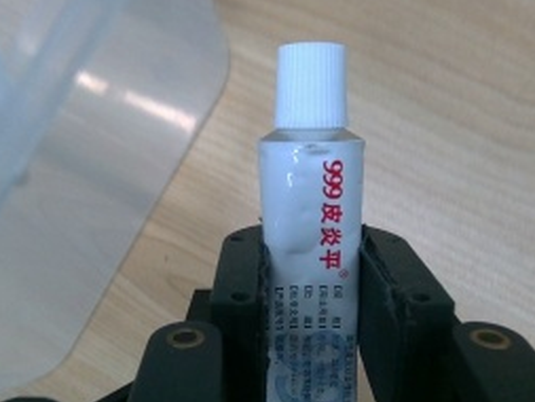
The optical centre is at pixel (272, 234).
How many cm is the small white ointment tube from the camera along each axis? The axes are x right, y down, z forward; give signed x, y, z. [0.7, -1.5, 8.4]
